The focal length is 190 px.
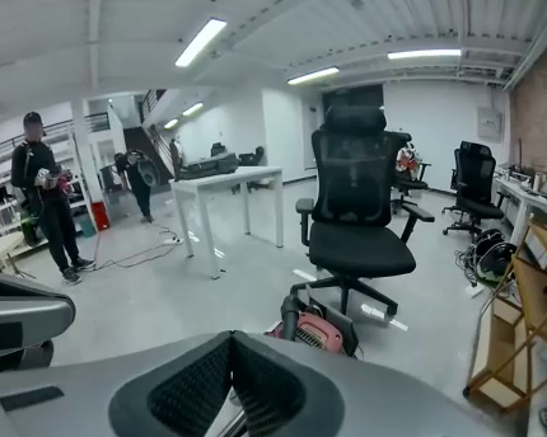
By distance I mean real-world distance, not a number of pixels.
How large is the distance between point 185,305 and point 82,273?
4.622 feet

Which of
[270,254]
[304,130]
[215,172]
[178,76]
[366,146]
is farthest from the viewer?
[304,130]

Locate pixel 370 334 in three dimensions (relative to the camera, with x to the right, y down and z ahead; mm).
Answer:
(553, 607, 917)

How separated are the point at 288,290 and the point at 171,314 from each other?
803 mm

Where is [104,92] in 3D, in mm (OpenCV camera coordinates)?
(-3009, -2552, 2478)

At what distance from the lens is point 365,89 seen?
454.7 cm

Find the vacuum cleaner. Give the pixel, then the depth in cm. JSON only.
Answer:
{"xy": [319, 324], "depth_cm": 50.6}

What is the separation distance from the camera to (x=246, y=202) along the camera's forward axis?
209.0cm

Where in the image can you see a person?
(43, 208)

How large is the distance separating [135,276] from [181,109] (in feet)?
18.60

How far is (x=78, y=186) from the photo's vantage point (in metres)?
2.43

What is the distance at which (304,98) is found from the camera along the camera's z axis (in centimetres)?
502.2

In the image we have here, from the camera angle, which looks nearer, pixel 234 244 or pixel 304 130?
pixel 234 244

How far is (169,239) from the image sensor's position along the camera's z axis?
209.8 cm

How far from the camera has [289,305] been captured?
1.665 ft

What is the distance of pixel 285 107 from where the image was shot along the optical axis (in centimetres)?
463.1

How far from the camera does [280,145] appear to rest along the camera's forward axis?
4.75m

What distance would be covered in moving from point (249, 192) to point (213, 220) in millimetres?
1750

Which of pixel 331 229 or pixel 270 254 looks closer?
pixel 331 229
